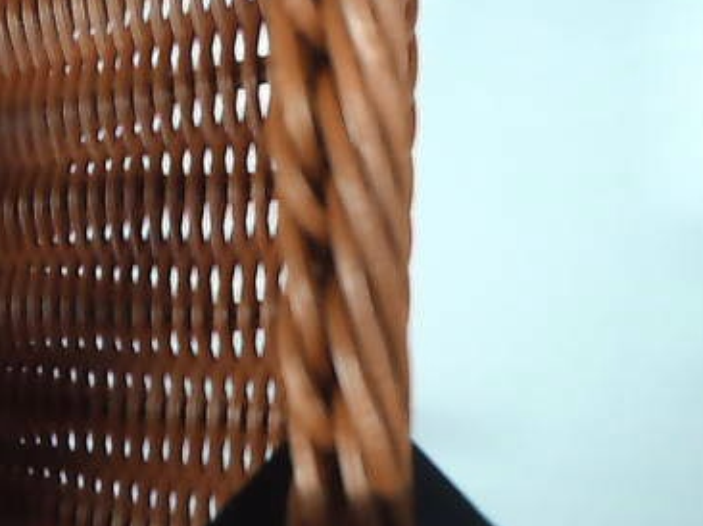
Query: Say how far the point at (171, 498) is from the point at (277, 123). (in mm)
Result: 121 mm
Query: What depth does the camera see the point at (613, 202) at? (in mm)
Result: 313 mm
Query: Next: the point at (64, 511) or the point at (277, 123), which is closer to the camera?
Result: The point at (277, 123)
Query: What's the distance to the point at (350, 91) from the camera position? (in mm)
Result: 92 mm
